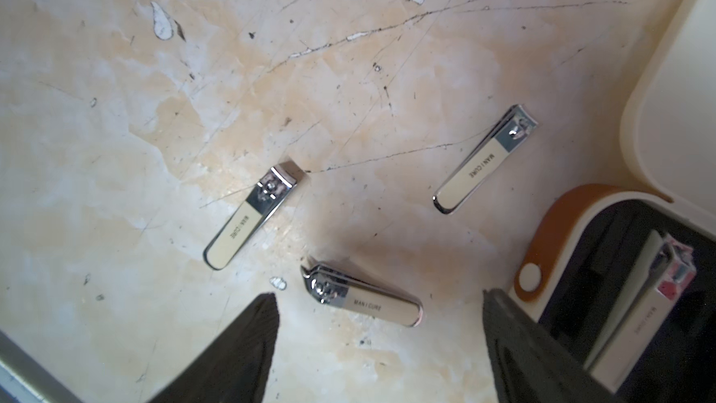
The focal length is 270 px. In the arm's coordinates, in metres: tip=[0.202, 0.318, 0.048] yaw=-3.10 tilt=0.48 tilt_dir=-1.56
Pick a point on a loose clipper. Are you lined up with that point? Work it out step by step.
Loose clipper: at (362, 297)
Spot straight below the gripper: (374, 273)
Gap right in the picture ~ -0.005 m
Gap up in the picture ~ -0.009 m
Picture right, in the arm's axes = (cos(yaw), sin(yaw)) = (cos(-3.10), sin(-3.10)) = (-0.999, -0.042)
Picture up, in the arm's axes = (-sin(yaw), cos(yaw)) = (0.042, -0.999)
Move = gap right * picture right + gap up * picture up = -0.005 * (-0.999, -0.042) + (-0.009) * (0.042, -0.999) = (0.005, 0.009) m
Goal = tip + move = (0.202, 0.318) + (0.005, 0.009) = (0.207, 0.327) m
Length of the move = sqrt(0.005**2 + 0.009**2) = 0.010 m
Lined up (within 0.02 m)? 0.010 < 0.02, so yes
